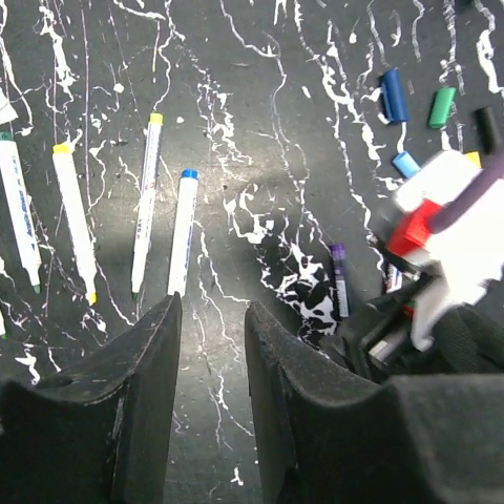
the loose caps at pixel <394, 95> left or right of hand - right
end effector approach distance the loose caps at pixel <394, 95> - 22.4 centimeters
